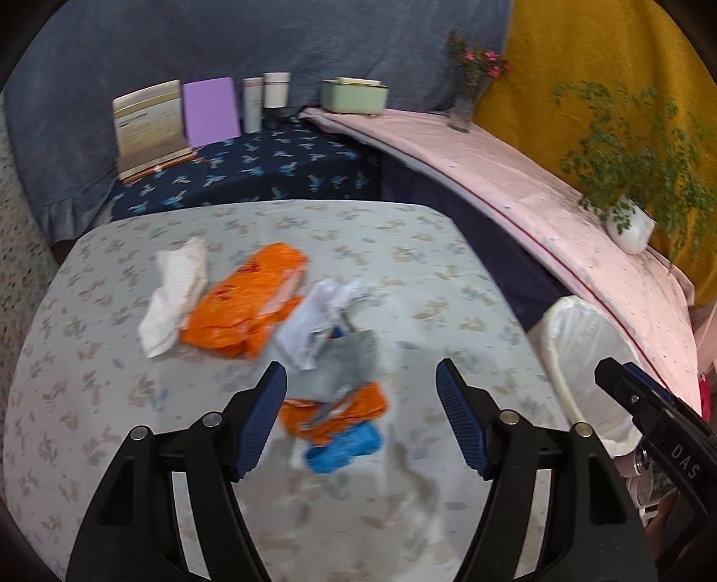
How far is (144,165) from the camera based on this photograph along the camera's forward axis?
473mm

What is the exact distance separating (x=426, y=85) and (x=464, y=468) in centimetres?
126.6

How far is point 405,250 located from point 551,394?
0.253 meters

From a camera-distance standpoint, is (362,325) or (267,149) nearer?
(362,325)

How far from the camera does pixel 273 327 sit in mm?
219

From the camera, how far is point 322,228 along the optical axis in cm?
36.2

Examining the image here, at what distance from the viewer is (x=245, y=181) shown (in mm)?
516

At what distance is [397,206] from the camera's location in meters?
0.440

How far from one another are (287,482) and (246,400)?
12.8 centimetres

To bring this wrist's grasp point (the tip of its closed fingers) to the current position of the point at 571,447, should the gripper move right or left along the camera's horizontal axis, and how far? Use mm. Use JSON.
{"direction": "right", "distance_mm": 63}

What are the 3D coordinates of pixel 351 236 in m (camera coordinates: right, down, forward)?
(-0.011, -0.071, 0.358)

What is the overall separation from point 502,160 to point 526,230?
0.465 m

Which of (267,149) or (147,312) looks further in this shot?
(267,149)

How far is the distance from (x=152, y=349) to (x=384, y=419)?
0.698 feet

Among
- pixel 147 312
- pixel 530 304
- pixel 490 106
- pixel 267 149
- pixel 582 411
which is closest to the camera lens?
pixel 147 312

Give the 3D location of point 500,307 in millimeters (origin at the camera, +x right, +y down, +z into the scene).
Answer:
(174, 21, 308)

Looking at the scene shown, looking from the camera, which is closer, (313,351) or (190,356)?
(313,351)

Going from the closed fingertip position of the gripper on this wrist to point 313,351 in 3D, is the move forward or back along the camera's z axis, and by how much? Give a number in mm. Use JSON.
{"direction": "forward", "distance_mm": 54}

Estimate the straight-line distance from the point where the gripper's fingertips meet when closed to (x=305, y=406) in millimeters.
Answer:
76

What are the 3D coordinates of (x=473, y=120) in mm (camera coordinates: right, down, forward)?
(519, -772, 1000)

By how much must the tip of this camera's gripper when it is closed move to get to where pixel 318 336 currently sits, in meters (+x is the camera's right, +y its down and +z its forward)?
(-0.029, -0.002, 0.060)

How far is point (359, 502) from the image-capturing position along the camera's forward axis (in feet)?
0.510

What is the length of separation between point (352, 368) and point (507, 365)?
0.573 feet

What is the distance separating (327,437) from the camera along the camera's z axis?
17.3 centimetres

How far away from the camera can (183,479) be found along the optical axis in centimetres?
13.9

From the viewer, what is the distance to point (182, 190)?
1.492 ft

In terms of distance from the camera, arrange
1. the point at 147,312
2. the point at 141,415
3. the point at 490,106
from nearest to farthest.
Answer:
1. the point at 141,415
2. the point at 147,312
3. the point at 490,106
